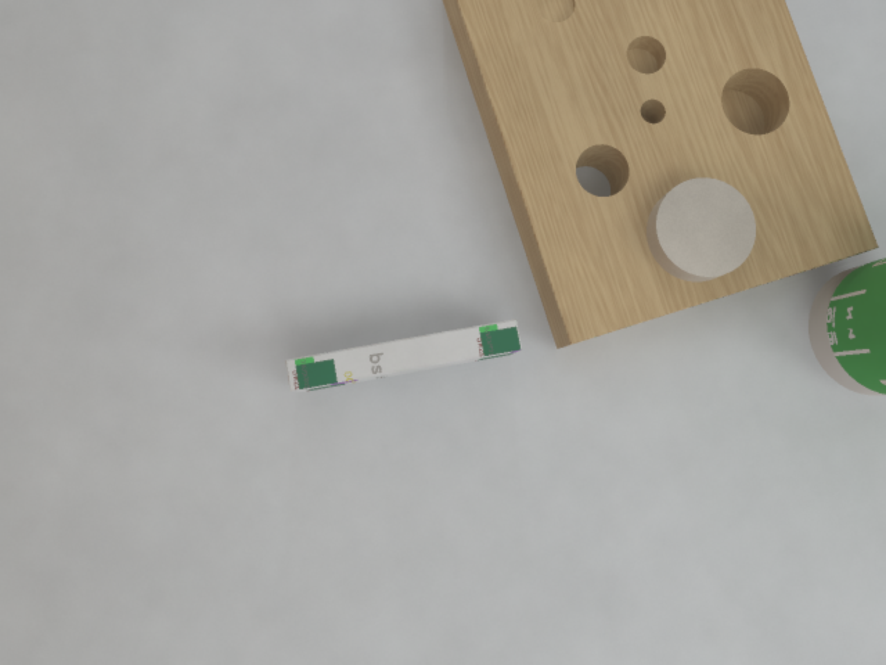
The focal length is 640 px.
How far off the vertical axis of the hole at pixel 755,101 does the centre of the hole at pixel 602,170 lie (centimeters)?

Around 8 cm.

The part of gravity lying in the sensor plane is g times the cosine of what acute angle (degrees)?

Around 84 degrees.

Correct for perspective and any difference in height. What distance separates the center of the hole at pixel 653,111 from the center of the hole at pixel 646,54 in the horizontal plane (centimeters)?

Around 3 cm.

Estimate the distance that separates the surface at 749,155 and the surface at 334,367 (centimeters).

Around 22 cm.

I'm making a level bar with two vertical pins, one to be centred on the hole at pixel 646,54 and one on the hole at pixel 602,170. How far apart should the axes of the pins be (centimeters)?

Around 6 cm.

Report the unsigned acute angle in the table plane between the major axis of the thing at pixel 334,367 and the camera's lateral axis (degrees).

Around 10 degrees.

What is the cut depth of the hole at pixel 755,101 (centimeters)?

Around 2 cm.

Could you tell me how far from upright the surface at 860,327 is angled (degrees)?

Around 0 degrees.

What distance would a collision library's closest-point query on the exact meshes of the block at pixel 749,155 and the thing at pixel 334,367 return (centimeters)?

Around 2 cm.

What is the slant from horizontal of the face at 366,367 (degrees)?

Around 1 degree.

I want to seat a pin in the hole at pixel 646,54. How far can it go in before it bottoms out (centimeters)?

Around 1 cm.

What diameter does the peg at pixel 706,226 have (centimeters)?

Around 5 cm.

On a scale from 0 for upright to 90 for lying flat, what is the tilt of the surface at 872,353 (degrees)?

Around 0 degrees.

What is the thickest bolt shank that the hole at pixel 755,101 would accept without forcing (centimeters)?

Around 3 cm.

